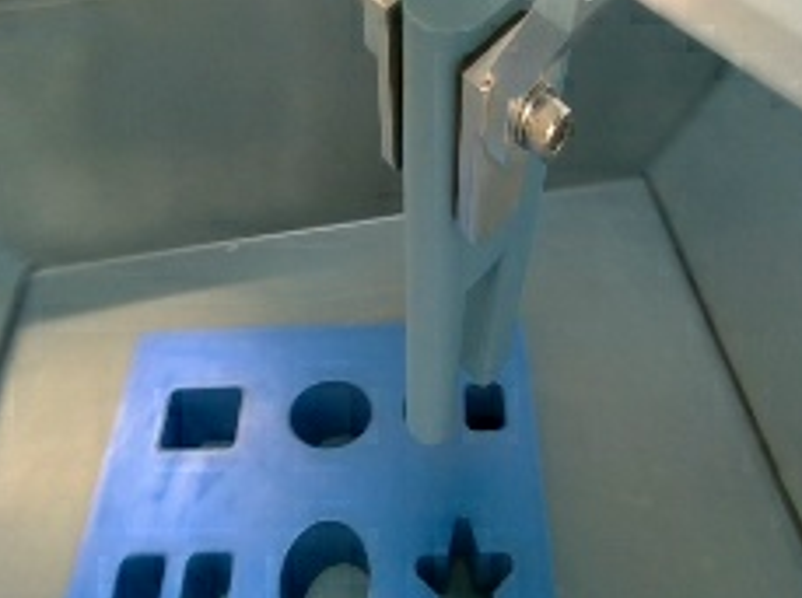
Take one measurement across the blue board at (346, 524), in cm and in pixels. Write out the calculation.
True size ≈ 22.3 cm
Opposite edges: (92, 524), (544, 524)
Size in the image = 544 - 92 = 452 px
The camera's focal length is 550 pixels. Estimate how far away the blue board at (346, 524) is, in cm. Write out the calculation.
Depth = focal length · true size / size in the image = 550 · 22.3 / 452 = 27.1 cm
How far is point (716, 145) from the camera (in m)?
0.402
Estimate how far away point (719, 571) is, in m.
0.300
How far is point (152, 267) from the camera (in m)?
0.413
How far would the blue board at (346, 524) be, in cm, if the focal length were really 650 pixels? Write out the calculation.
Depth = focal length · true size / size in the image = 650 · 22.3 / 452 = 32.1 cm
